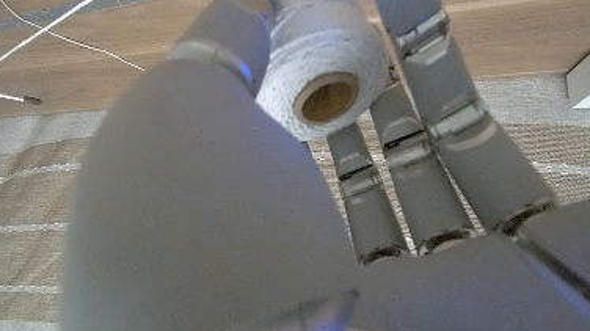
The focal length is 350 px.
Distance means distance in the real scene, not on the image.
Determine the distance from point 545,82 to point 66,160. 0.794 m
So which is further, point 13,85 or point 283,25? point 13,85
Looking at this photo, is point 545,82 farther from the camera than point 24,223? no
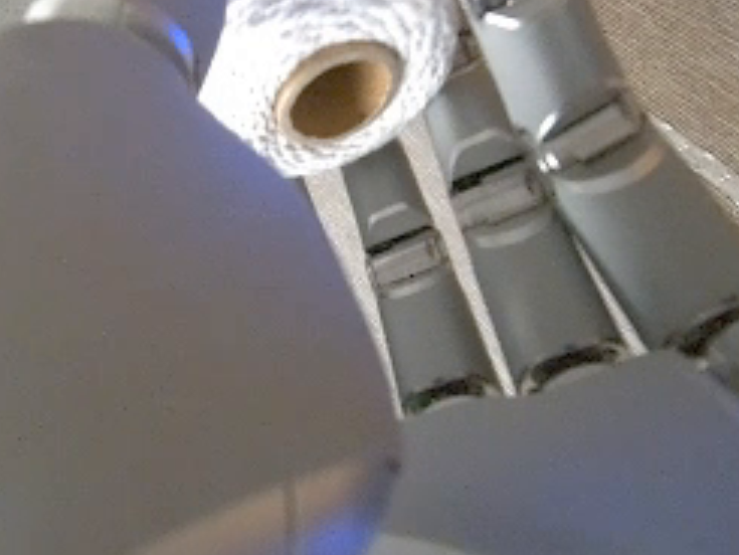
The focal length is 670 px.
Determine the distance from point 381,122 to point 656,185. 0.052 m
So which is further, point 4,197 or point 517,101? point 517,101
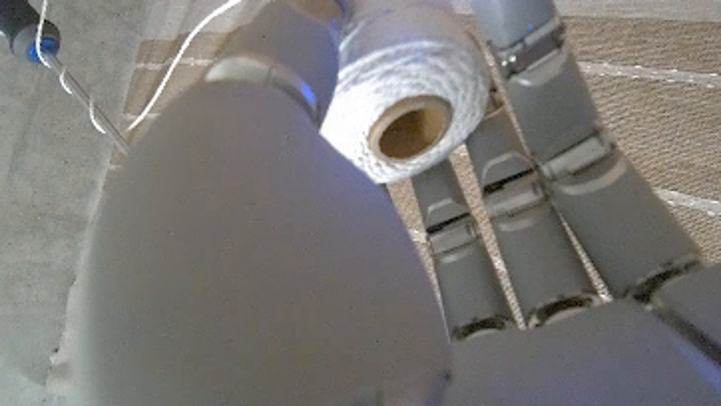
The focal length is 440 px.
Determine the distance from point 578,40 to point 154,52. 0.812 m
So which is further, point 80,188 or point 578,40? point 80,188
